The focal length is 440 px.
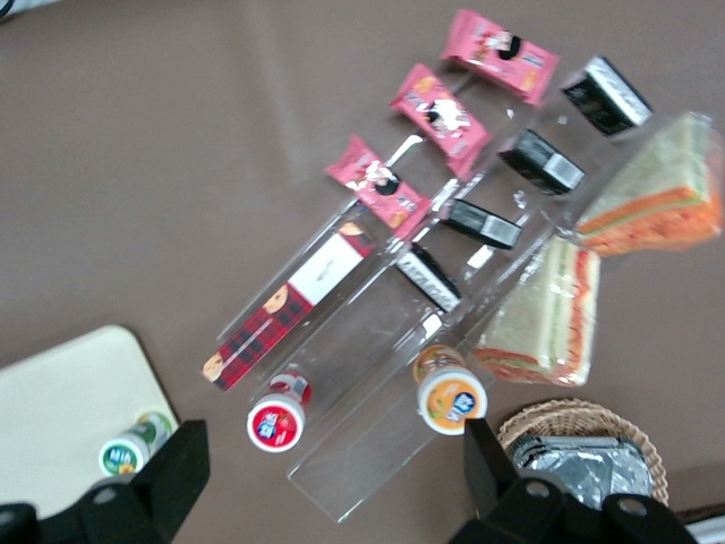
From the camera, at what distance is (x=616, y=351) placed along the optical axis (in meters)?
0.587

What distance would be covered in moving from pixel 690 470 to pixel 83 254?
889mm

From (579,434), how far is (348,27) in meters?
0.592

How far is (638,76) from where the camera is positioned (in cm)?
54.3

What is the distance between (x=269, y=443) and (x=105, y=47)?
0.529m

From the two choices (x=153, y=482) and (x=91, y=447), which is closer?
(x=153, y=482)

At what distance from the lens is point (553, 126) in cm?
54.2

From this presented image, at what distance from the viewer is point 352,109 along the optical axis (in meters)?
0.555

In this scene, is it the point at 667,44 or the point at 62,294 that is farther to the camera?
the point at 62,294

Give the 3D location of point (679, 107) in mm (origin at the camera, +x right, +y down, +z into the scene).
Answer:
(394, -210, 547)

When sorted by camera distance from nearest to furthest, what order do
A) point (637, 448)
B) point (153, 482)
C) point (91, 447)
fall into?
1. point (153, 482)
2. point (637, 448)
3. point (91, 447)

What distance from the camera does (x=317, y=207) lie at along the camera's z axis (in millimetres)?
570

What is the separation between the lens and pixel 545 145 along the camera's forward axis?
41.8 centimetres

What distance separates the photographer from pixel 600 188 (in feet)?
1.377

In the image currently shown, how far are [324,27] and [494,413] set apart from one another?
1.814ft

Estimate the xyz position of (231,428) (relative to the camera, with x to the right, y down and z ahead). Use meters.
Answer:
(-0.191, 0.220, 0.612)

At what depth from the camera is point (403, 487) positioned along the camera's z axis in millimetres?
617

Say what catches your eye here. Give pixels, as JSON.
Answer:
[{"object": "clear stepped rack", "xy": [409, 374]}]
